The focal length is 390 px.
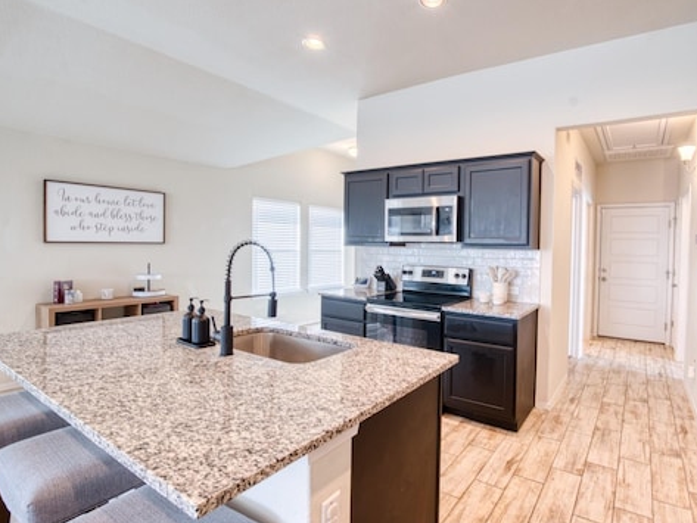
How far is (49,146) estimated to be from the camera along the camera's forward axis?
4.16m

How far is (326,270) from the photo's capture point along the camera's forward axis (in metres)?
7.20

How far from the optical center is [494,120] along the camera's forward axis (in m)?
3.31

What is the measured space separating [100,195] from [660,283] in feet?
23.5

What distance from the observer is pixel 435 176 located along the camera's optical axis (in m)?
3.38

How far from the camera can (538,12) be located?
241cm

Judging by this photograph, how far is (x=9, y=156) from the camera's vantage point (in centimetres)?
394

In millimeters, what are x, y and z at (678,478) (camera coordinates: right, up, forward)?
(2009, -1314, 2188)

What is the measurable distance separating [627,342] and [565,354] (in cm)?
262

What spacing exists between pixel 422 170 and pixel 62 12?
9.01ft

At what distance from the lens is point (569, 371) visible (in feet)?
13.5

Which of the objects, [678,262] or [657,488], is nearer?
[657,488]

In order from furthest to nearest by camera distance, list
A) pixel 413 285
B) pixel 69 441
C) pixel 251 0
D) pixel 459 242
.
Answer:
pixel 413 285 > pixel 459 242 > pixel 251 0 > pixel 69 441

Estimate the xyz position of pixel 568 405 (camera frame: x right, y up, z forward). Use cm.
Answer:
(194, -126, 325)

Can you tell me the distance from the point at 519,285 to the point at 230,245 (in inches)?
158

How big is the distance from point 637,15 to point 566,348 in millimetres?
2809

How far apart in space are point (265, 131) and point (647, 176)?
5331mm

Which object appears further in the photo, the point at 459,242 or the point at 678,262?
the point at 678,262

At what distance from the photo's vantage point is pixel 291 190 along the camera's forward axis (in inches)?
255

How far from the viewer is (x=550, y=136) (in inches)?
119

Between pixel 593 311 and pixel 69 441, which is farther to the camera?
pixel 593 311

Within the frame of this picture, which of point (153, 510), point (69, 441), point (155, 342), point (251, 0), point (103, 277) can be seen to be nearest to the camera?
point (153, 510)

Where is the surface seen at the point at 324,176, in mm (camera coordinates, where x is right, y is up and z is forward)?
(-373, 1539, 7036)
